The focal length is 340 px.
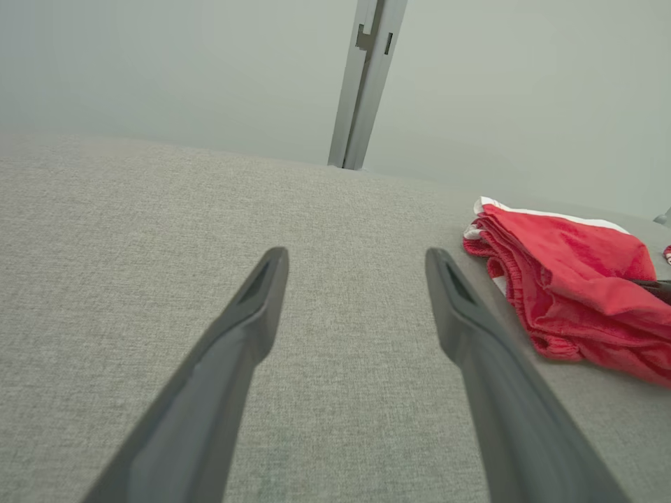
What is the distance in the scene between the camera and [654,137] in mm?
763

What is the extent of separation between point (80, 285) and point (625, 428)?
1.102ft

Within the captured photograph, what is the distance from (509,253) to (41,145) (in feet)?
1.427

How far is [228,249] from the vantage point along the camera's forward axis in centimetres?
24.6

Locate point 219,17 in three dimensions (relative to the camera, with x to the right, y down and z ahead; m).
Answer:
(-0.184, -0.372, 0.524)

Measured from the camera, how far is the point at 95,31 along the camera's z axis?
1.688ft

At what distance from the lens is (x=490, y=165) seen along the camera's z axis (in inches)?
29.92

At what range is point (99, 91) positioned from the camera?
1.874ft

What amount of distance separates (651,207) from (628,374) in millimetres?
1001

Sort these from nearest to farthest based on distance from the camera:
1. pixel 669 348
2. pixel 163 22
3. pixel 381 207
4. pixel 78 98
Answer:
pixel 669 348 → pixel 381 207 → pixel 163 22 → pixel 78 98

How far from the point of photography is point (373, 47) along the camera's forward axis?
1.916ft

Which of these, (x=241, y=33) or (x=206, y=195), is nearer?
(x=206, y=195)

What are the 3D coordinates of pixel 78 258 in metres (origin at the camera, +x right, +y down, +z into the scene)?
(-0.160, 0.005, 0.214)

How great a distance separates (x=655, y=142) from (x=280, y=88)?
0.907 m

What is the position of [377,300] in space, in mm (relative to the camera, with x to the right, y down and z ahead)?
(30, 33, 234)

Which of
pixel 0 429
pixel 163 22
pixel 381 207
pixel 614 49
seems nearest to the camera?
pixel 0 429

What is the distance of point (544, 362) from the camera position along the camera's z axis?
22.3cm

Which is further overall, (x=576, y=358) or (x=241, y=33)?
(x=241, y=33)

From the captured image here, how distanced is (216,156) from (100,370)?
10.30 inches

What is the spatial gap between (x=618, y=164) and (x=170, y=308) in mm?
1038

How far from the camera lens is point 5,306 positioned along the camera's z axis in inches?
7.13

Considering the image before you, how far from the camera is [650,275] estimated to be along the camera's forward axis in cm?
26.4

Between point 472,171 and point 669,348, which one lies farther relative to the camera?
point 472,171
